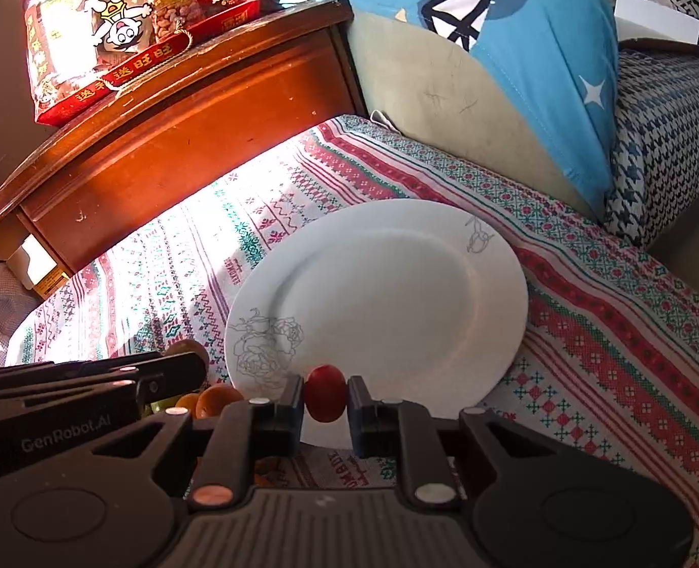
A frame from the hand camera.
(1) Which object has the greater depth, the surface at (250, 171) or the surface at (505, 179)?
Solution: The surface at (250, 171).
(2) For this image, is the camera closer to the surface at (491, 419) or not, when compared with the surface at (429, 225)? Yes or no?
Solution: Yes.
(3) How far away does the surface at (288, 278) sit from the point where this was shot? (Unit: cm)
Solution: 28.6 centimeters.
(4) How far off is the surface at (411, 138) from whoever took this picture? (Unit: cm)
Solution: 41.6 centimeters.
